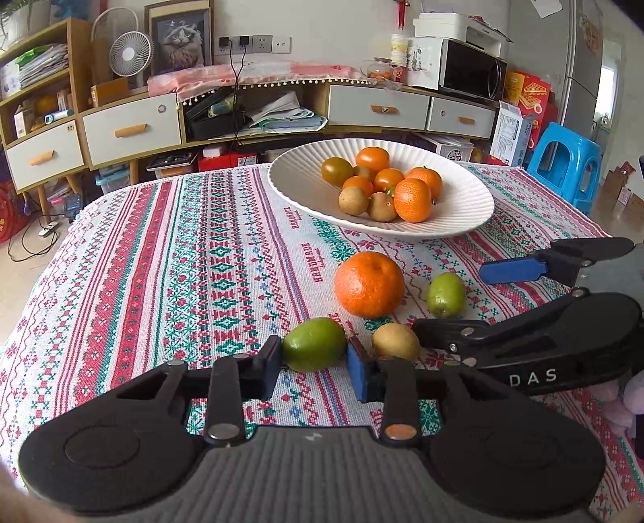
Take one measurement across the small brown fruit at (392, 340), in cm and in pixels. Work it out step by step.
Real size ≈ 2.6 cm
Opposite edges: (371, 338), (420, 344)
Apparent size = √((420 − 371)² + (344 − 338)²) = 49 px
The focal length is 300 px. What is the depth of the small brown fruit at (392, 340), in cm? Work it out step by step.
Depth = focal length × real size ÷ apparent size = 300 × 2.6 ÷ 49 = 15.9 cm
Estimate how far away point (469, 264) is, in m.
0.227
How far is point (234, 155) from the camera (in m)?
1.019
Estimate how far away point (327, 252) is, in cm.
23.0
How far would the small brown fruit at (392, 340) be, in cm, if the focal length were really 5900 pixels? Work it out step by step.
Depth = focal length × real size ÷ apparent size = 5900 × 2.6 ÷ 49 = 313.1 cm
